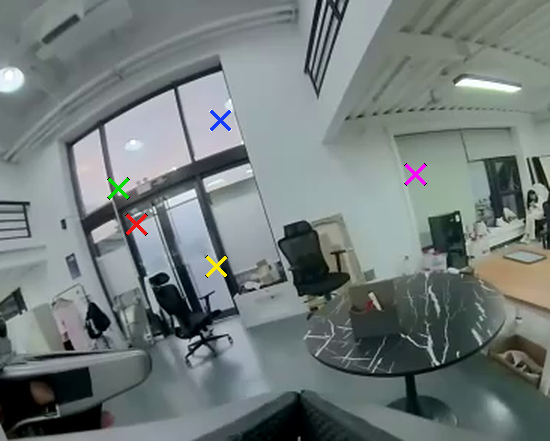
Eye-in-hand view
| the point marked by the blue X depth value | 13.6 feet |
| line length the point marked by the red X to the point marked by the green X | 2.7 feet |
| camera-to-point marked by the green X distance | 13.6 feet |
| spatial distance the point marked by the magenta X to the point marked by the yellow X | 13.4 feet |
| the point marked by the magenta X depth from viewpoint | 12.9 feet |
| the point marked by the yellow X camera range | 13.1 feet |
